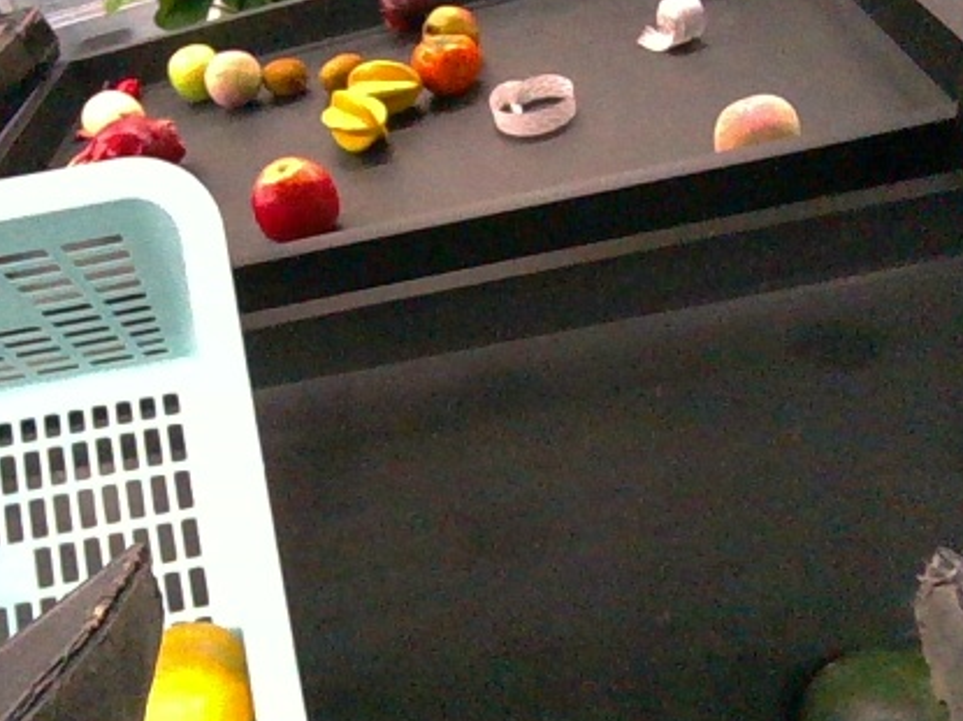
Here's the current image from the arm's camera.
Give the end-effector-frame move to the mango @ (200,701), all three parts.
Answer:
115 mm to the left, 281 mm down and 210 mm forward
